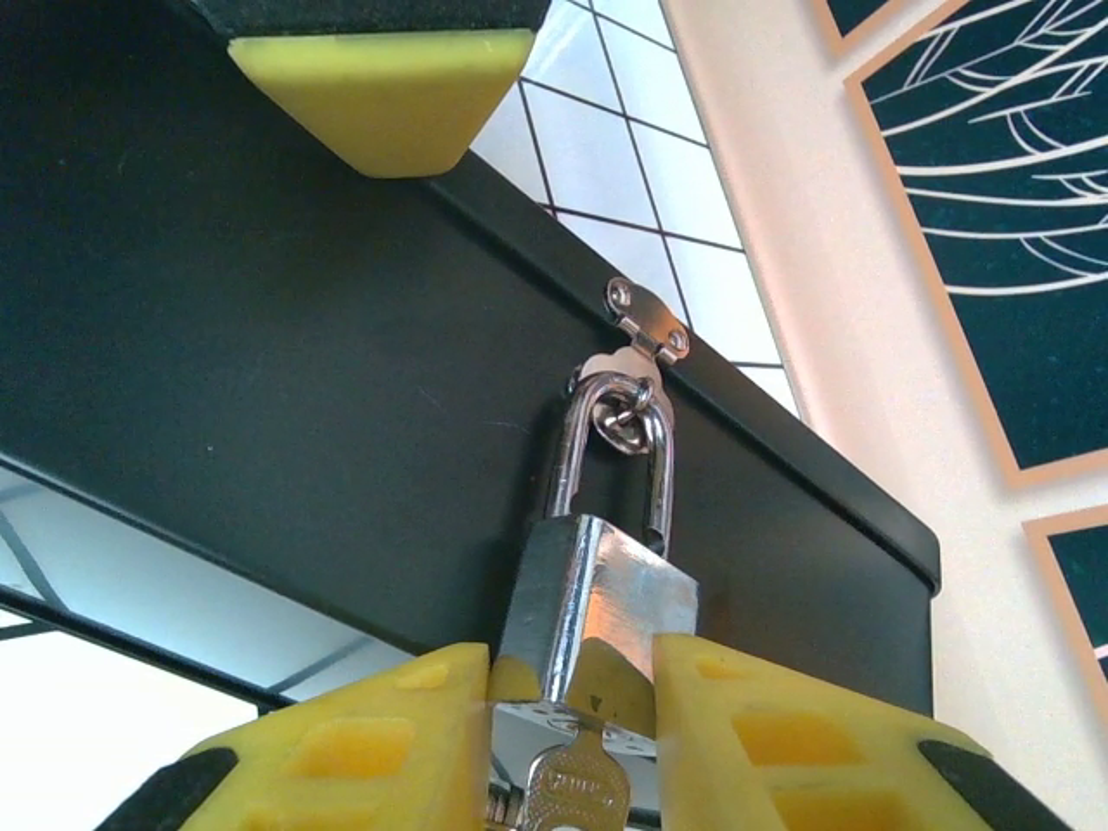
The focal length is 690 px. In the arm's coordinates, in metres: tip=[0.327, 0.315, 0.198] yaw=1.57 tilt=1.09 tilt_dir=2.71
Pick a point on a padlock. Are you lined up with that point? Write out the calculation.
Padlock: pixel (594, 596)
Going straight down, the gripper lands at: (568, 675)
Error right in the picture ≈ -0.005 m (as if seen from straight overhead; perspective puts the point's pixel right of the landing spot)
Error up in the picture ≈ 0.008 m
Picture right, in the arm's axes = (cos(yaw), sin(yaw)) = (cos(1.57), sin(1.57)) = (0.001, 1.000)
Picture up, in the arm's axes = (-sin(yaw), cos(yaw)) = (-1.000, 0.001)
Move = error right * picture right + error up * picture up = -0.005 * (0.001, 1.000) + 0.008 * (-1.000, 0.001) = (-0.008, -0.005) m
New position = tip + move = (0.327, 0.315) + (-0.008, -0.005) = (0.319, 0.310) m
Distance to move = sqrt((-0.008)^2 + (-0.005)^2) = 0.009 m
Lined up (within 0.02 m)? 0.009 < 0.02, so yes
